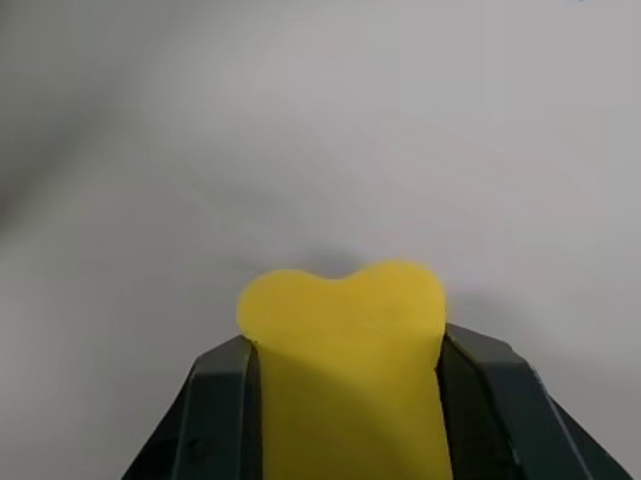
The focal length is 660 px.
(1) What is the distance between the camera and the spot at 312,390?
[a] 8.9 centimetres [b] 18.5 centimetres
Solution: [a]
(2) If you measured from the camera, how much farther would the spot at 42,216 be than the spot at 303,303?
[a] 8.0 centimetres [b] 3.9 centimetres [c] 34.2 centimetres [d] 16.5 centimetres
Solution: [b]
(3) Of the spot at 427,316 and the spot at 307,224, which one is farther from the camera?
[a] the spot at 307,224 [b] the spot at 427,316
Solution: [a]
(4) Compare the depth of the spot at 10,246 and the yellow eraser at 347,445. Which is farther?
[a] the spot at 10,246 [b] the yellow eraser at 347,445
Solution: [a]
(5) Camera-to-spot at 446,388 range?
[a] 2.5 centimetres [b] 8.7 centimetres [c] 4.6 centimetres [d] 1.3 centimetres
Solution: [b]
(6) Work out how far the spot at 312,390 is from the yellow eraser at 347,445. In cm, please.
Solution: 0.9 centimetres
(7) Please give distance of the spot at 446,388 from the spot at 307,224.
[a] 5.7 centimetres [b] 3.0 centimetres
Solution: [a]
